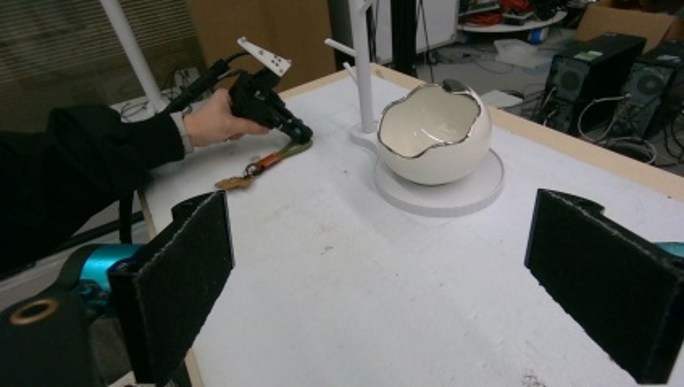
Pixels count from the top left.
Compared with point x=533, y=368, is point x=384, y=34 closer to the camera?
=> nope
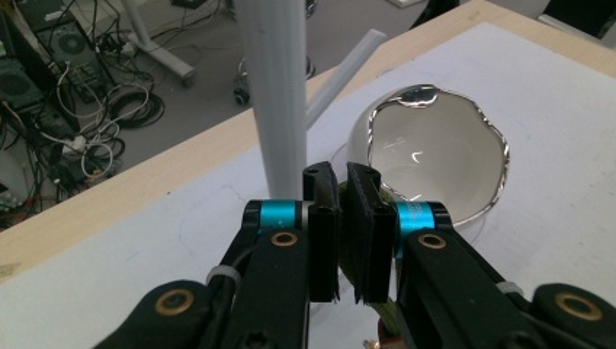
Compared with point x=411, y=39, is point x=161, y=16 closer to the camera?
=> nope
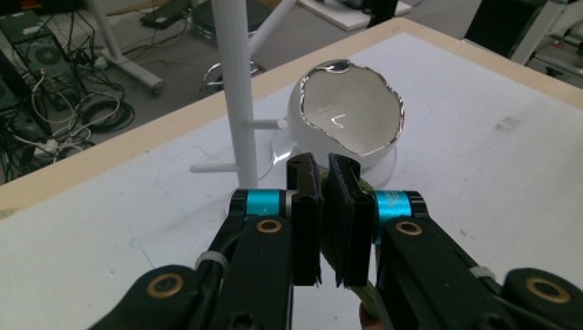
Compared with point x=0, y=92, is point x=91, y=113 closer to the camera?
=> nope
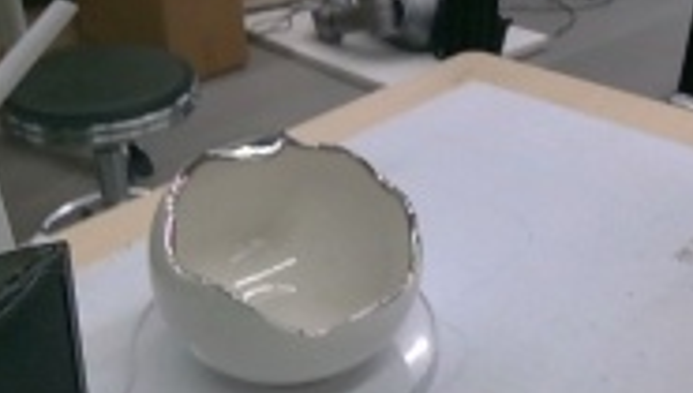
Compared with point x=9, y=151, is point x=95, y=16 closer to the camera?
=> nope
